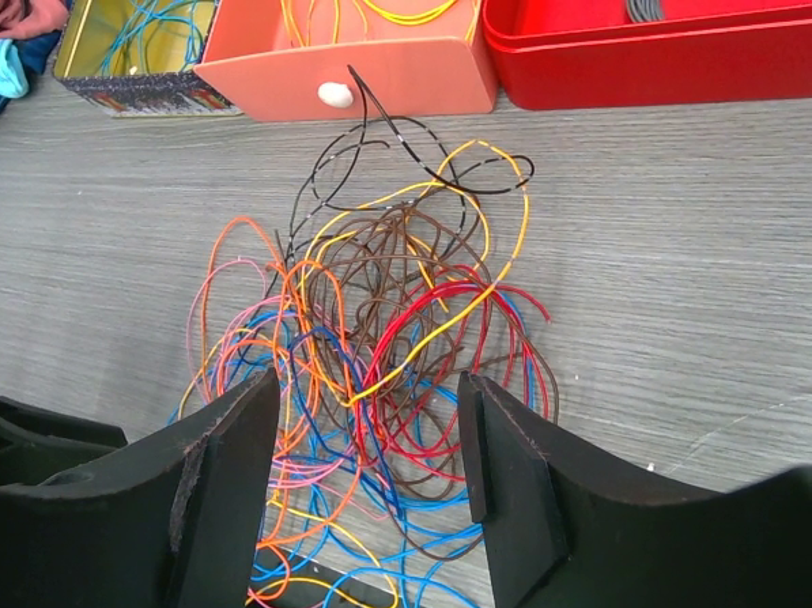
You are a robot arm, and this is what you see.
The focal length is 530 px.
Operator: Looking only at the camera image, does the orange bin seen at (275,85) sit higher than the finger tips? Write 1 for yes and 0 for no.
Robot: 1
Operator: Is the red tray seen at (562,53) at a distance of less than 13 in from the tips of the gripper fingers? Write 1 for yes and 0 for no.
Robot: 1
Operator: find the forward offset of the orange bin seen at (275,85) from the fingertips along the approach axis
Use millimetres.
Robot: 251 mm
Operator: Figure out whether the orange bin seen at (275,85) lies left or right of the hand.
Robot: left
